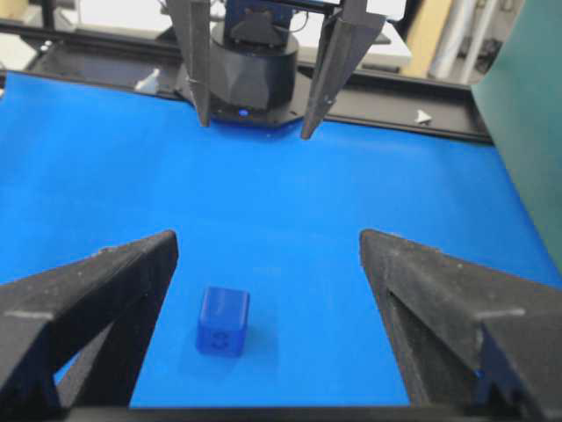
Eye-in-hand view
Please give distance of point (115, 388) from point (141, 393). Use millimetres. Answer: 326 millimeters
Say the depth of point (476, 28). Use millimetres. Answer: 1938 millimeters
how far away is point (138, 299) from point (557, 331)
Use millimetres. Answer: 86 millimeters
Give the range difference of point (223, 108) relative to point (115, 388). Use millimetres. Answer: 622 millimeters
Estimate the camera's range to point (141, 393). Use millimetres. Answer: 423 millimeters
How far is point (496, 333) from where the picture was taken (millimetres)? Answer: 82 millimeters
What's the distance to point (138, 299) from the camera position (millimetres)? Answer: 130 millimeters
